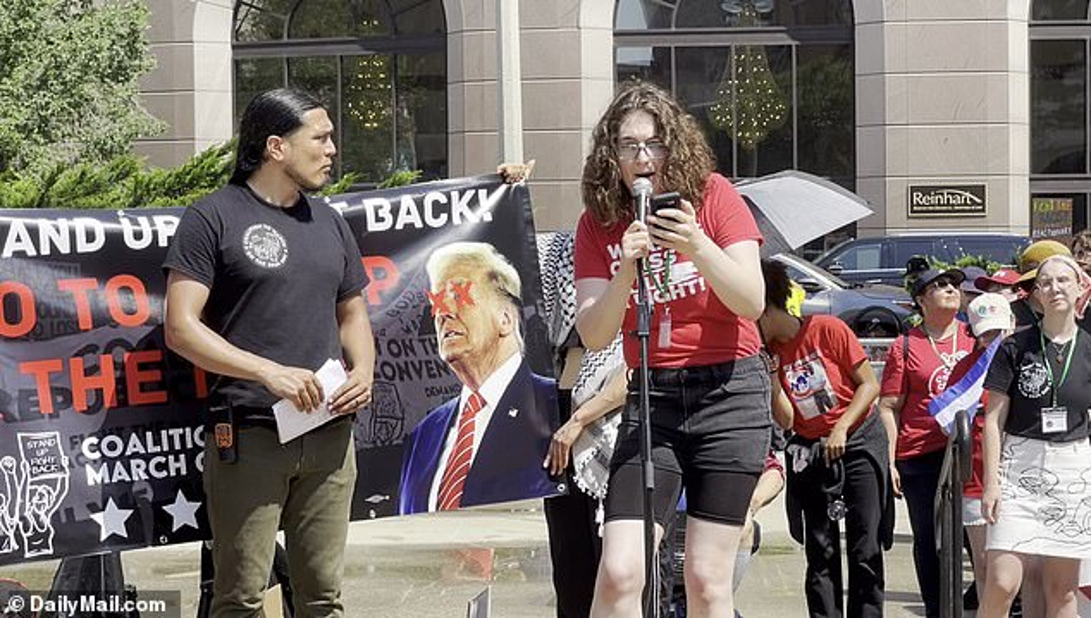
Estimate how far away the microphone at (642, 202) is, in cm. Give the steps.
Edge pixels: (641, 177), (645, 222)
True size parallel to the image plane: about 12.8 cm
Size in pixels = sqrt((645 - 641)^2 + (222 - 177)^2) = 45 px
Focal length: about 1780 px
Distance from the camera = focal length * true size / size in pixels = 1780 * 12.8 / 45 = 506.3 cm
